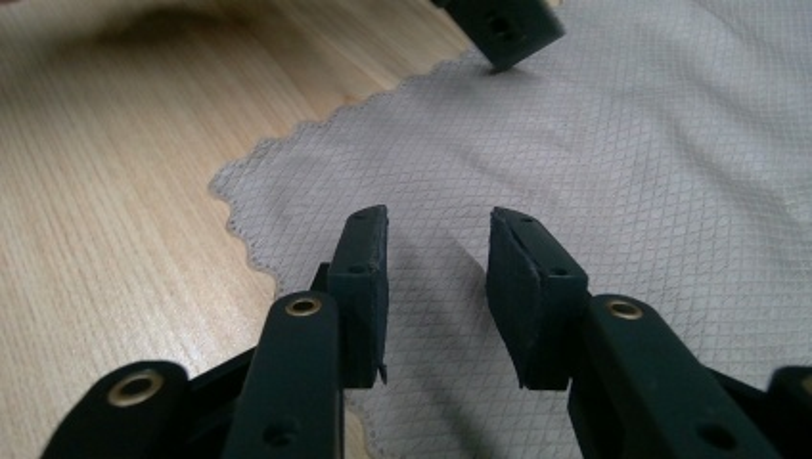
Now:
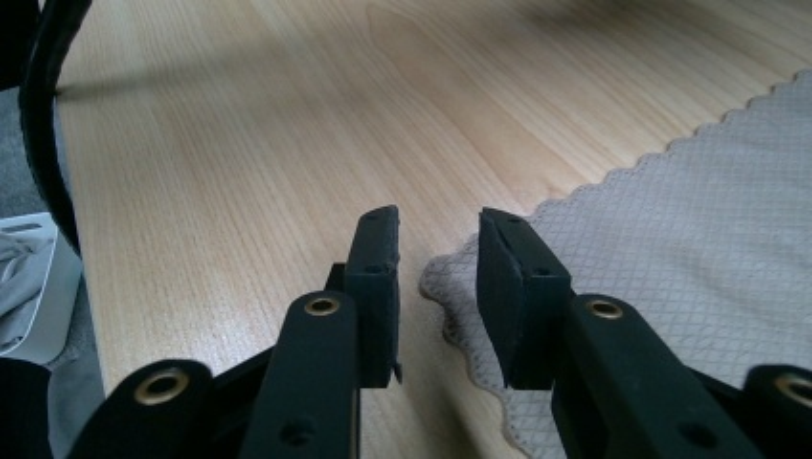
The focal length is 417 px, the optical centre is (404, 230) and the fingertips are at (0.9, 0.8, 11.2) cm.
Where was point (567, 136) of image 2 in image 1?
[371, 52]
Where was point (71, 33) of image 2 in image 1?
out of view
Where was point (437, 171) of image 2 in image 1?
[242, 90]
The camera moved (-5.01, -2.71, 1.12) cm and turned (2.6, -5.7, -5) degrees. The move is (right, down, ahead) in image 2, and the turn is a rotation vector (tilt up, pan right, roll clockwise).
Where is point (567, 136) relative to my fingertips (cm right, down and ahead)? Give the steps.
Same point in image 1: (371, 52)
Lens distortion: small
Without the rotation = (371, 52) rotated by (-2.6, 5.7, 5) degrees = (427, 74)
Parallax in x = 427 − 567 = -140 px
Pixels from centre = 427 − 404 = 23 px
Depth = (focal length × move right − pixels from centre × move ahead) / parallax = (417 × (-5.01) − 23 × 1.12) / (-140) = (-2089.17 − 25.76) / (-140) = -2114.93 / (-140) = 15.1 cm
Right of the camera = (x − centre x) × depth / focal length = (567 − 404) × 15.1 / 417 = 5.9 cm
Down from the camera = (y − centre y) × depth / focal length = (136 − 230) × 15.1 / 417 = -3.4 cm
From the fingertips = (right, down, depth) − fingertips = (5.9, -3.4, 15.1) − (0.9, 0.8, 11.2) = (5.0, -4.2, 3.9) cm
Between the fingers? no
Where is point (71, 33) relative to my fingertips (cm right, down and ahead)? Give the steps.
Same point in image 1: out of view, so can't triangulate
Depth by eye ≈ 15.1 cm
Right of the camera ≈ -12.2 cm
Down from the camera ≈ -7.2 cm
From the fingertips = (right, down, depth) − fingertips = (-12.2, -7.2, 15.1) − (0.9, 0.8, 11.2) = (-13.1, -8.0, 3.9) cm
Between the fingers? no
